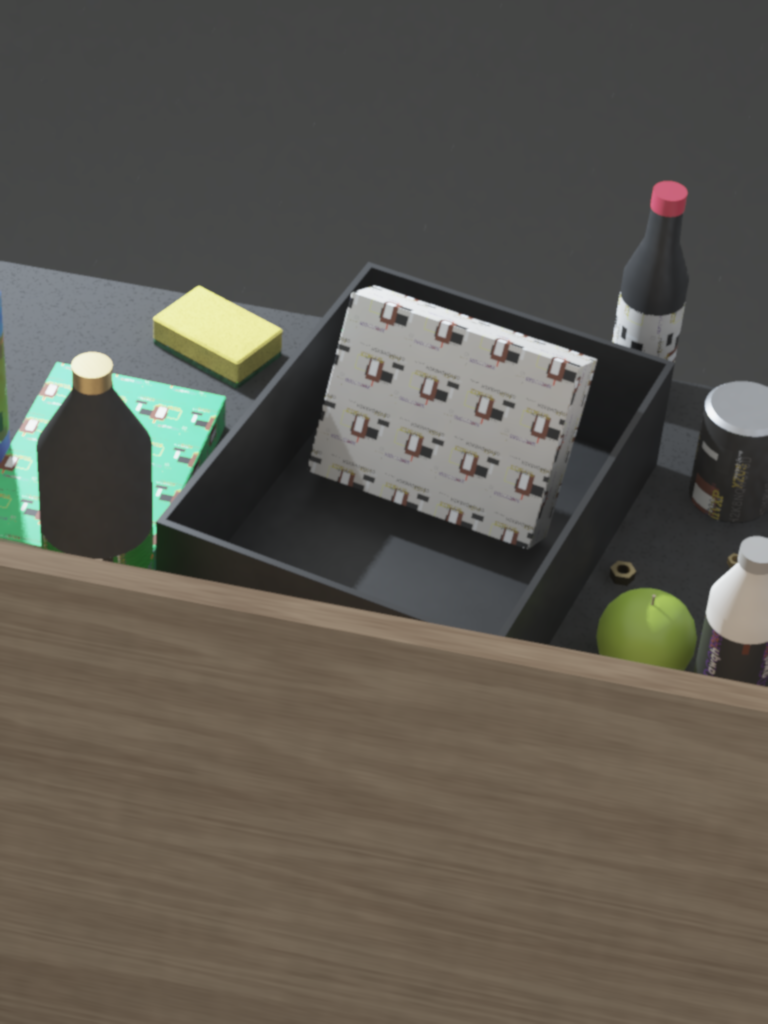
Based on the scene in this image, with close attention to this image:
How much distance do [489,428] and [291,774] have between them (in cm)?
62.0

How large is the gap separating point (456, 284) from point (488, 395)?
1.782m

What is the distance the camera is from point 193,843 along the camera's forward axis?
1590 millimetres

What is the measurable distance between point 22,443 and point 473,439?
1.314ft

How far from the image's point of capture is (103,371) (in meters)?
1.793

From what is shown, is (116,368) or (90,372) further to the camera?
(116,368)

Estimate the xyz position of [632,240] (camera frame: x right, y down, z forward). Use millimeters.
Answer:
(404, -441, 3952)

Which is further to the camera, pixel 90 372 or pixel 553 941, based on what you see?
pixel 90 372

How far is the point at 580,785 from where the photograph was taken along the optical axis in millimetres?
1477

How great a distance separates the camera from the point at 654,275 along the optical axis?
2183mm

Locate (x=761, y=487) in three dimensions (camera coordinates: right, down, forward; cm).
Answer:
(33.3, -2.2, 214.8)

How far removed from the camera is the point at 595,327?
3776mm

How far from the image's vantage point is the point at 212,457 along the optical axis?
6.623ft

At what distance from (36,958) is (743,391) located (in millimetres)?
821

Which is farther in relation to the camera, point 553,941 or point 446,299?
point 446,299

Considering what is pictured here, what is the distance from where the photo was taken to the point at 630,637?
1.972m

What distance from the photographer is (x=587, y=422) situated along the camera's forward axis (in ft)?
7.306

